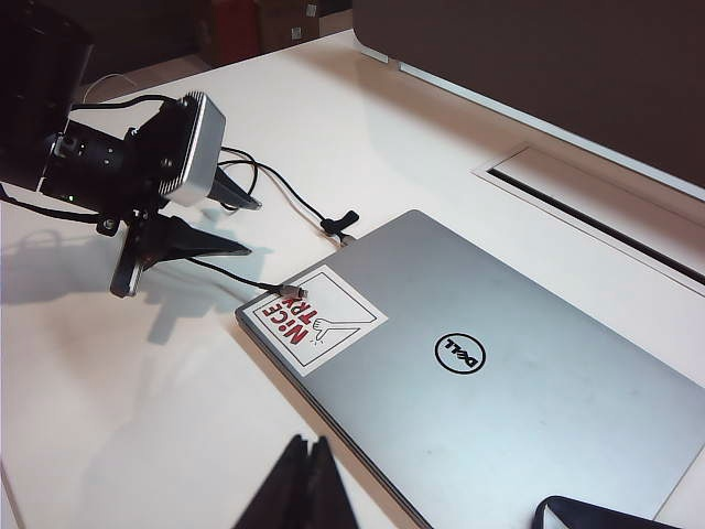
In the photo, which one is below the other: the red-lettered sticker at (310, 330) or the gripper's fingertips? In the photo, the gripper's fingertips are below the red-lettered sticker at (310, 330).
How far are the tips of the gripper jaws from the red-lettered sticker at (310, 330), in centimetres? 32.6 centimetres away.
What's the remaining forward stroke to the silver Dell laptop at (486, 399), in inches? Still 8.1 inches.
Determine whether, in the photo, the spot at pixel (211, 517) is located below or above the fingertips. The spot at pixel (211, 517) appears below the fingertips in the photo.
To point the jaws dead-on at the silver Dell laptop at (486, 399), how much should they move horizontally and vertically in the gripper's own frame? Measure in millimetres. You'd move 99 millimetres to the right and 199 millimetres down.
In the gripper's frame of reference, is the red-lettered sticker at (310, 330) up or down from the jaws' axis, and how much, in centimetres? You'd move 18.6 centimetres down.
